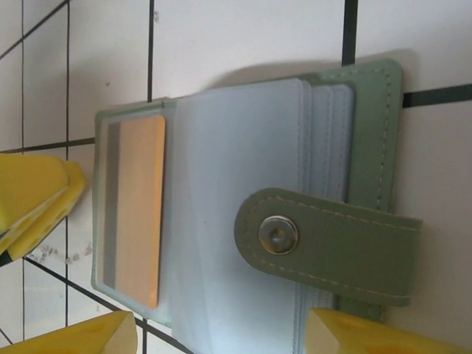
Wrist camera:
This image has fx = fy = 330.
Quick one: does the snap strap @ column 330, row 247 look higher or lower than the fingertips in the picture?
higher
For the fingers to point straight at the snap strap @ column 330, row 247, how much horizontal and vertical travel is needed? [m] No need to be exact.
right: 0.03 m; up: 0.02 m
